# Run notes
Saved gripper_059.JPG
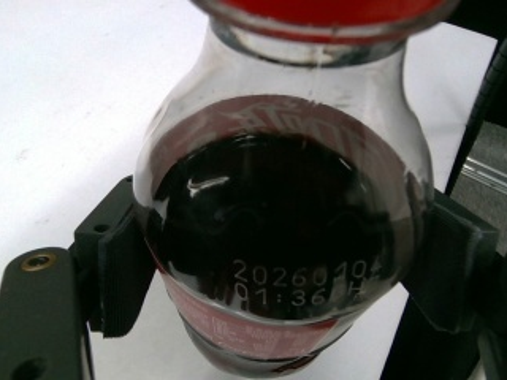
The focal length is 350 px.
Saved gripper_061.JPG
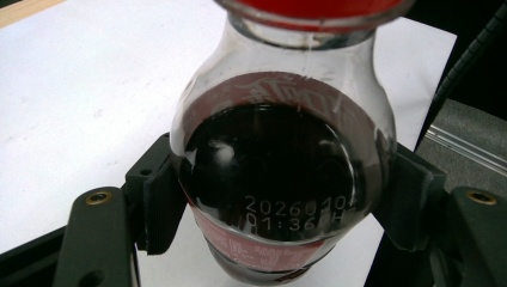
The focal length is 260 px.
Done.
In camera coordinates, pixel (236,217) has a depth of 6.9 cm.
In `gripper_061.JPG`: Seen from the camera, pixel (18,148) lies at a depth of 23.4 cm.
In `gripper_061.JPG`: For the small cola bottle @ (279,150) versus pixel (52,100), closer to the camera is the small cola bottle @ (279,150).
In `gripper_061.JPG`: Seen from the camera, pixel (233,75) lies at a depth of 6.5 cm.
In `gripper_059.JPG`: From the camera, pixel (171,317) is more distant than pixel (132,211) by 11.2 cm.
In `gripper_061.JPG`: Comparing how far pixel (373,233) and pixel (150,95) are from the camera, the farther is pixel (150,95).
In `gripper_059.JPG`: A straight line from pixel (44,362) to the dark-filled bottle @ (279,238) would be 4.0 cm long.
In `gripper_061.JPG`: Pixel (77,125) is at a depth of 25.1 cm.
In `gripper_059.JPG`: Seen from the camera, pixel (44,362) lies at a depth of 4.4 cm.
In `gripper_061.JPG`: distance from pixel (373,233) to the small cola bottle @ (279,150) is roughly 17.4 cm
